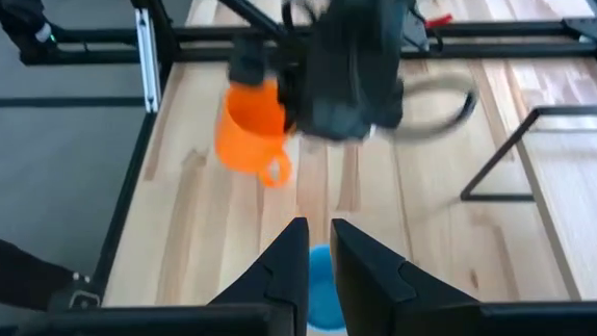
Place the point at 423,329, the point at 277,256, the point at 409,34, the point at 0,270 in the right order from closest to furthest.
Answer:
the point at 423,329 < the point at 277,256 < the point at 409,34 < the point at 0,270

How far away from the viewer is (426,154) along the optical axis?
0.49 m

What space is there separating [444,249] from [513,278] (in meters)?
0.08

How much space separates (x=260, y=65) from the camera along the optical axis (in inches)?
12.11

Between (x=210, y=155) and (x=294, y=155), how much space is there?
12.6 centimetres

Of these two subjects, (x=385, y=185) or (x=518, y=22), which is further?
(x=518, y=22)

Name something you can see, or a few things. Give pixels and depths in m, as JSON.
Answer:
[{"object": "blue cup", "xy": [321, 290], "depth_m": 0.401}]

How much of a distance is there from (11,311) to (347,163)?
1.30 meters

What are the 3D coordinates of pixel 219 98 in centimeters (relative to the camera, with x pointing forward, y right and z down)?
(56.0, -12.9, -11.5)

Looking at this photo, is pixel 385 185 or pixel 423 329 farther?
pixel 385 185

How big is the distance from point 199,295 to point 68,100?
63.45 inches

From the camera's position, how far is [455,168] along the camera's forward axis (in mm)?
480

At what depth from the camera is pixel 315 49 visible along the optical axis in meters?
0.22

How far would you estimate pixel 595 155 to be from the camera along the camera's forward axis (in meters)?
0.31

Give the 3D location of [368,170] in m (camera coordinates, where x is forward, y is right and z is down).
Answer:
(0.483, 0.100, 0.003)

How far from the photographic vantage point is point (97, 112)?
1554 millimetres

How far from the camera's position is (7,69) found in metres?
1.75

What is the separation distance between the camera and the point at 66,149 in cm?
144.5
